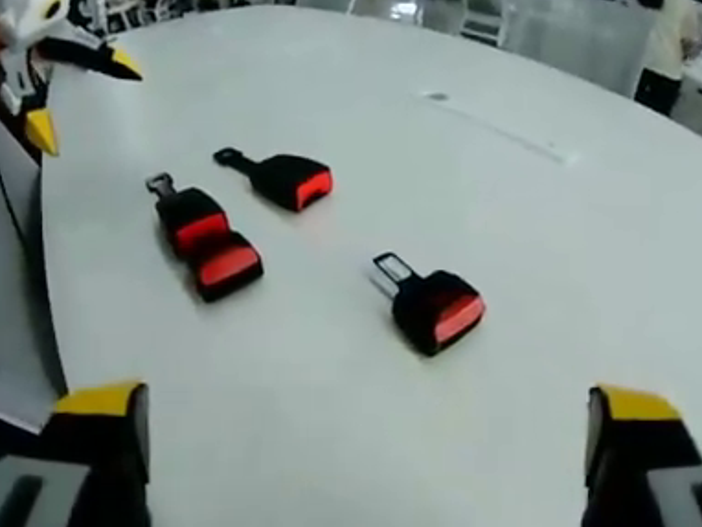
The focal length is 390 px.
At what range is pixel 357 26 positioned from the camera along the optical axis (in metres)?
1.140

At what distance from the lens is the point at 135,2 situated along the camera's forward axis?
11.988ft

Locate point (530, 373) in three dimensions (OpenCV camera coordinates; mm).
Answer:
(120, 77, 236)

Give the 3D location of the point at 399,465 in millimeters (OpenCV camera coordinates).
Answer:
(27, 112, 193)

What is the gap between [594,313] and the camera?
273 mm

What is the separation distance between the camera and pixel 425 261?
312 mm

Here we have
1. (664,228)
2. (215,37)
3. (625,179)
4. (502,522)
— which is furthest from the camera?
(215,37)

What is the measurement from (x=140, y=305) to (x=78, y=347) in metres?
0.061

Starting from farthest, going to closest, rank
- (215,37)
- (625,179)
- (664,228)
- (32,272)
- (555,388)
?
(215,37) → (625,179) → (664,228) → (32,272) → (555,388)

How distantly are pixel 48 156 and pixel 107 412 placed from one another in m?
0.550

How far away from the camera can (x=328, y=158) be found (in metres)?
0.429

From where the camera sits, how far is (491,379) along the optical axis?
0.234m

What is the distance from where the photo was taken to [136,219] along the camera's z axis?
1.099ft

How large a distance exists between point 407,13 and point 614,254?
17.784ft

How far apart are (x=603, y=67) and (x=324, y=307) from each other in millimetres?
1035

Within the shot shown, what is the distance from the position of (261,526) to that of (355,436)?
0.074 meters

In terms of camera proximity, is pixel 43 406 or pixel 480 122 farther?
pixel 480 122

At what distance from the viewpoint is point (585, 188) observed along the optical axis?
1.365ft

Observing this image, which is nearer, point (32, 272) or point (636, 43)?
point (32, 272)

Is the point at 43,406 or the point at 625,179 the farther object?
the point at 625,179

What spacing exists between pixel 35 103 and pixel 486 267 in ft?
1.437

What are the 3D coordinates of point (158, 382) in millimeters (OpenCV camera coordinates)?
(-121, 79, 218)

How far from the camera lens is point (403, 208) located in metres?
0.365
